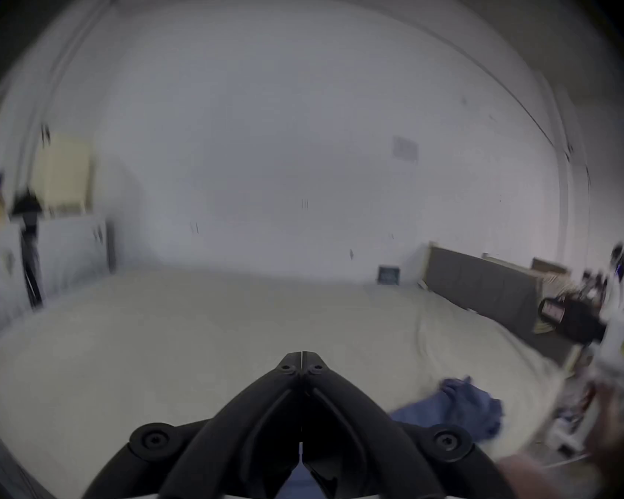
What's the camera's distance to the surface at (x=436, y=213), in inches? 56.5in.
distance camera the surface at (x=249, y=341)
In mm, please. 544mm.
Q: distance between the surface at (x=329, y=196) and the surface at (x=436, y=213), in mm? 873mm.
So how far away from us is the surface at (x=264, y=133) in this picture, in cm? 111.9cm.
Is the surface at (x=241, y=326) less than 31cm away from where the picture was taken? No.
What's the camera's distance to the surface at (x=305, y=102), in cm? 113.6cm.
